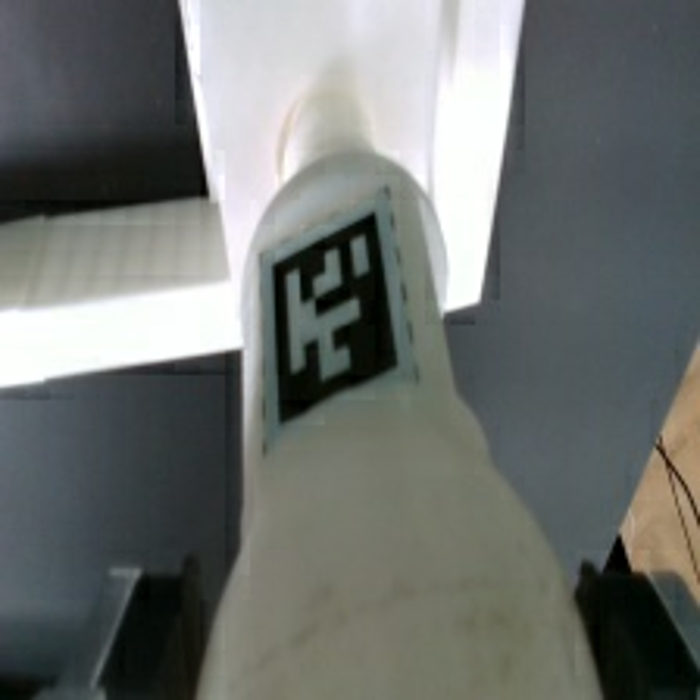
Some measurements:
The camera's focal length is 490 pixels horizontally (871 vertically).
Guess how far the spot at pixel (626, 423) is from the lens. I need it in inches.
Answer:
12.0 inches
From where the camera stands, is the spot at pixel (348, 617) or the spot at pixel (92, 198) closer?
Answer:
the spot at pixel (348, 617)
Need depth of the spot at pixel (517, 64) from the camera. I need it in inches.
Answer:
7.6 inches
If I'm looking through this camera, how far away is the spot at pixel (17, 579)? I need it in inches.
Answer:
11.5 inches
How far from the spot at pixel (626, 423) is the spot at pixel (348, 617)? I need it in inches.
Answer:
11.6 inches
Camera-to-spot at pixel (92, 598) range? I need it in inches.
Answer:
12.1 inches
